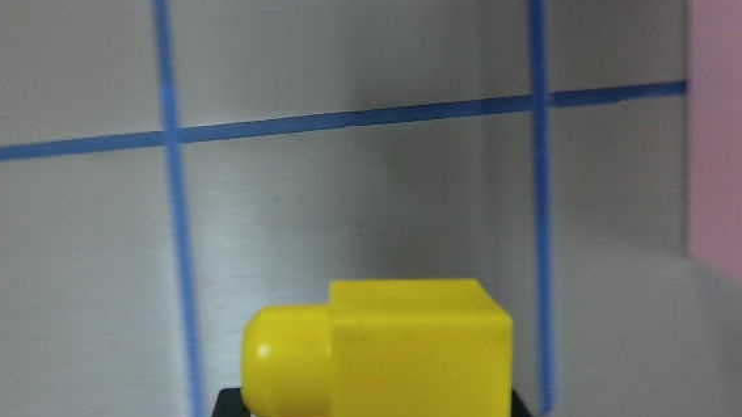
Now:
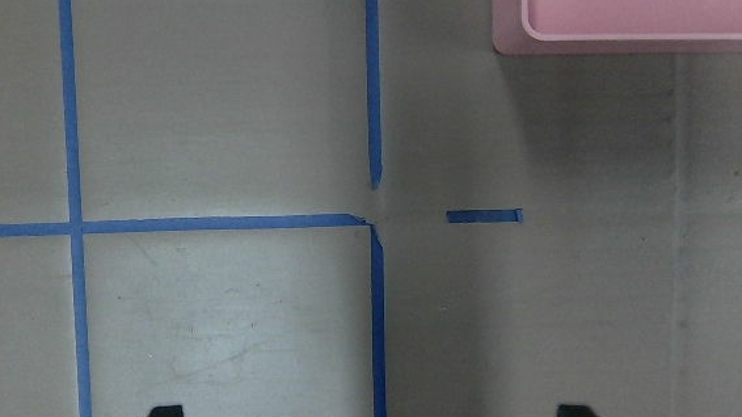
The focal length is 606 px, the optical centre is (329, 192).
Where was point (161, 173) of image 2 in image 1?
out of view
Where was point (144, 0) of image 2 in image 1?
[275, 222]
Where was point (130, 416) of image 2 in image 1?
out of view
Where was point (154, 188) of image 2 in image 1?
out of view
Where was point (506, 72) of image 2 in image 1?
[705, 278]
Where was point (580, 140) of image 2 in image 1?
out of view
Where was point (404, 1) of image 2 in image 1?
[582, 204]
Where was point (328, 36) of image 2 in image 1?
[493, 249]
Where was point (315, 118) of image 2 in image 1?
hidden
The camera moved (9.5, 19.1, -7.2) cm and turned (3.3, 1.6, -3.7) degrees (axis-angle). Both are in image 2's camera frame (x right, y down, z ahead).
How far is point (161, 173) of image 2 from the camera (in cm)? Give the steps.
Same point in image 1: out of view, so can't triangulate
Depth by eye ≈ 48.3 cm
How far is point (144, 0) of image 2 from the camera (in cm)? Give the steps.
Same point in image 1: (275, 222)
Lens distortion: small
With the camera's turn undone = (275, 222) rotated by (-3.3, -1.6, 3.7) degrees = (255, 253)
Disparity in y = 253 - 0 = 253 px
Pixels from centre = 253 - 192 = 61 px
Depth = (focal length · move down - pixels from centre · move ahead) / disparity = (606 · 19.1 - 61 · (-7.2)) / 253 = (11574.6 - (-439.2)) / 253 = 12013.8 / 253 = 47.5 cm
